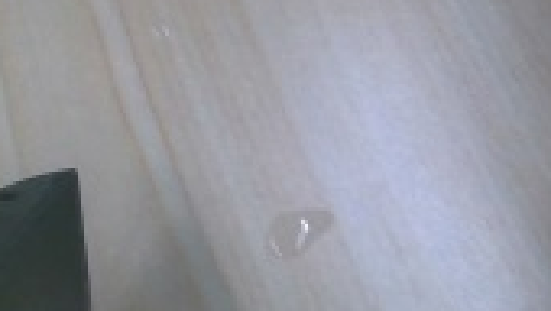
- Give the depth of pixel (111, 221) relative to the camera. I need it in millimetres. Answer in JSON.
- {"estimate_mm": 115}
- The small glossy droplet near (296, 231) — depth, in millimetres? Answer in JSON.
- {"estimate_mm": 112}
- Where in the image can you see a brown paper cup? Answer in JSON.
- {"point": null}
